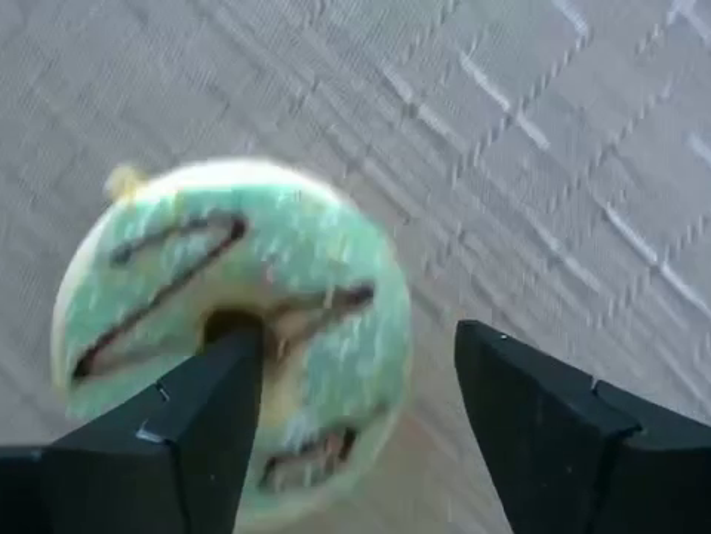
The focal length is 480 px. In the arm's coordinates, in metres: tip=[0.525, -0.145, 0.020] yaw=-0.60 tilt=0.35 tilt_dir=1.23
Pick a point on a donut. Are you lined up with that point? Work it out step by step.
Donut: at (228, 244)
Spot straight below the gripper: (369, 349)
Error right in the picture ≈ -0.029 m
Error up in the picture ≈ 0.024 m
Picture right, in the arm's axes = (cos(yaw), sin(yaw)) = (cos(-0.60), sin(-0.60)) = (0.825, -0.565)
Picture up, in the arm's axes = (-sin(yaw), cos(yaw)) = (0.565, 0.825)
Move = error right × picture right + error up × picture up = -0.029 × (0.825, -0.565) + 0.024 × (0.565, 0.825) = (-0.010, 0.036) m
Target = tip + move = (0.525, -0.145) + (-0.010, 0.036) = (0.515, -0.109) m
Distance to move = √((-0.010)² + 0.036²) = 0.037 m
Lined up (within 0.02 m)? 0.037 ≥ 0.02, so no
